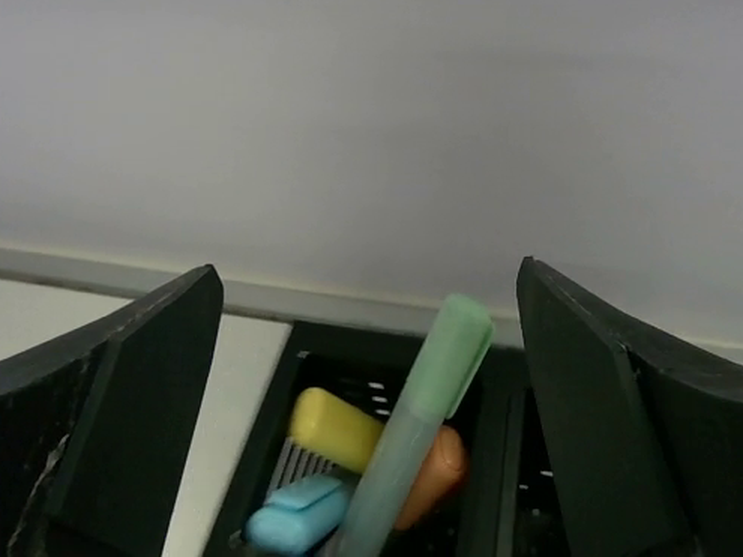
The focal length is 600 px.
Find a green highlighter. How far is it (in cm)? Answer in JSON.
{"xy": [457, 343], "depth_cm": 20.4}
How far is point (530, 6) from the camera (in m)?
0.265
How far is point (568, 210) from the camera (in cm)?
34.2
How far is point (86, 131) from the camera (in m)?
0.387
